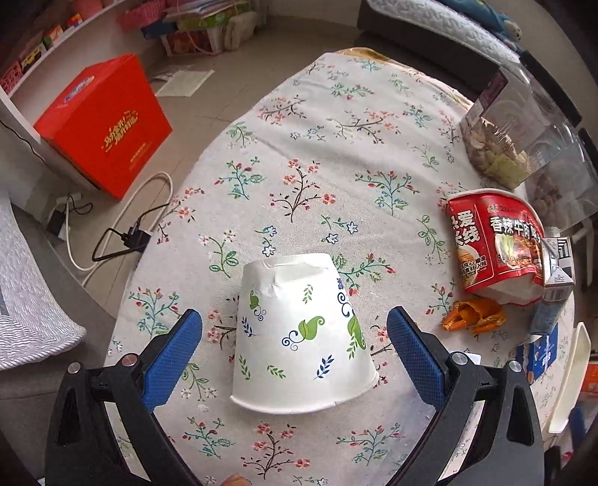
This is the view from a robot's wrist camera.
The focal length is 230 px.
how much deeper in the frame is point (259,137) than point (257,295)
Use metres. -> about 0.086m
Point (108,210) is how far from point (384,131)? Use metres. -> about 0.640m
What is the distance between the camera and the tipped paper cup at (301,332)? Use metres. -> about 0.104m
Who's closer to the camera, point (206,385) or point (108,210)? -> point (206,385)
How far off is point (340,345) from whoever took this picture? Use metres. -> about 0.106m
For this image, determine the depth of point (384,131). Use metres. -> about 0.202m
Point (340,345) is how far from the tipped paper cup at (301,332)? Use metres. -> about 0.022m
